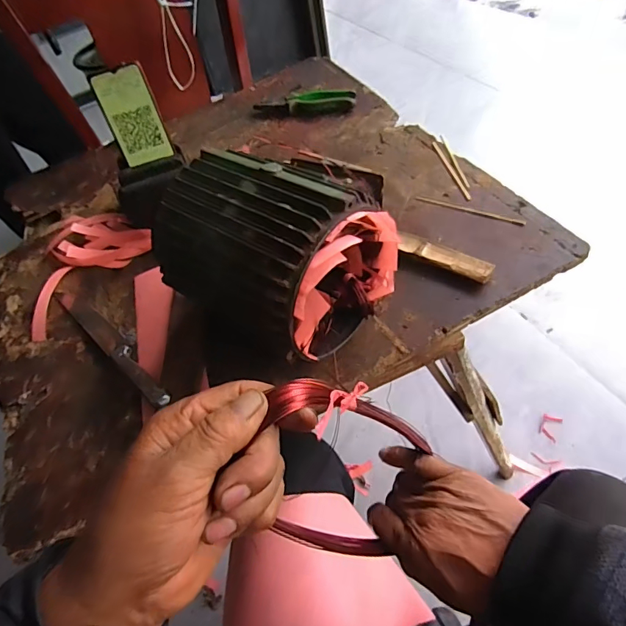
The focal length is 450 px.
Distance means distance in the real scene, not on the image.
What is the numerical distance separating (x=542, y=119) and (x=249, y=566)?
2081mm

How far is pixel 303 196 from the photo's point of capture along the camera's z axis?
41.3 cm

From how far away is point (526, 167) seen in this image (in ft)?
5.582

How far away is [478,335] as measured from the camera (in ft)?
3.961

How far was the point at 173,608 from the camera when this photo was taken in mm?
234

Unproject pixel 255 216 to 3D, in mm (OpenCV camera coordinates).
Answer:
(-53, -89, 417)

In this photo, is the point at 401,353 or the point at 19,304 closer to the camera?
the point at 401,353

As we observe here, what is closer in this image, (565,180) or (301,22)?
(301,22)

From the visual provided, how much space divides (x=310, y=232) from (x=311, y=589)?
37.2 centimetres

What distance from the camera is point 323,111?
0.824 meters

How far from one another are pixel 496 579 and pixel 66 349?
559 millimetres

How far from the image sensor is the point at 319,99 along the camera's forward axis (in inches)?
32.65

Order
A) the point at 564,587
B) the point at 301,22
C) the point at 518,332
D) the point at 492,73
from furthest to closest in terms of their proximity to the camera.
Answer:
1. the point at 492,73
2. the point at 301,22
3. the point at 518,332
4. the point at 564,587

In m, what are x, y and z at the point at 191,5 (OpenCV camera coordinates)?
(-0.215, -0.544, 0.794)

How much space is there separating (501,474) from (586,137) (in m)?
1.562

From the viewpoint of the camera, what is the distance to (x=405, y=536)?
32.9 cm

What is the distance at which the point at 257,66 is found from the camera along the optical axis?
1.449 m

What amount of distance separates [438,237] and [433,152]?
194mm

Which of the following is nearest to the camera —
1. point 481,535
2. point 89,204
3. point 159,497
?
point 159,497

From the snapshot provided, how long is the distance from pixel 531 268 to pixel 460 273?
85 mm

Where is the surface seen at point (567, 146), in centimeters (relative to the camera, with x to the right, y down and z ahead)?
(103.9, -68.2, 183.2)

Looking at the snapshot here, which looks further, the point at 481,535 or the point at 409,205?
the point at 409,205

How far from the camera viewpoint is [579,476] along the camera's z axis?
0.583m
